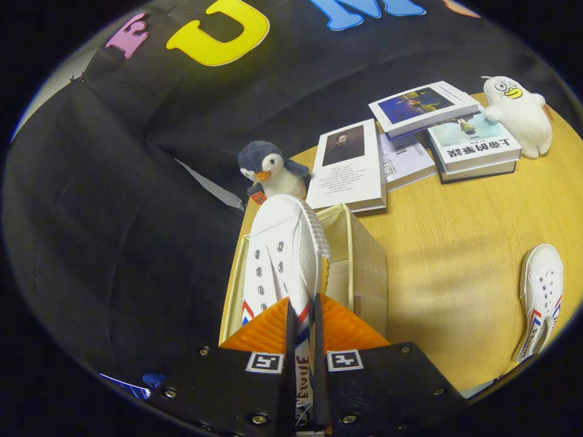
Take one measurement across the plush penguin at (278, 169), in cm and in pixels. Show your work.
Real size ≈ 16.1 cm
Endpoints: (239, 168), (308, 170)
Size in pixels = √((308 - 239)² + (170 - 168)²) = 69 px
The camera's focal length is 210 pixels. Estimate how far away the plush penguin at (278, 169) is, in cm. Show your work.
Depth = focal length · real size / size in pixels = 210 · 16.1 / 69 = 49.0 cm
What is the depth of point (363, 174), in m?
0.40
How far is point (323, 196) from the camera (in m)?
0.43
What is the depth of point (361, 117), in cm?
66.1
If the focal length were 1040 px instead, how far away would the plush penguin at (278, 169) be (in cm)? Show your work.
Depth = focal length · real size / size in pixels = 1040 · 16.1 / 69 = 242.7 cm
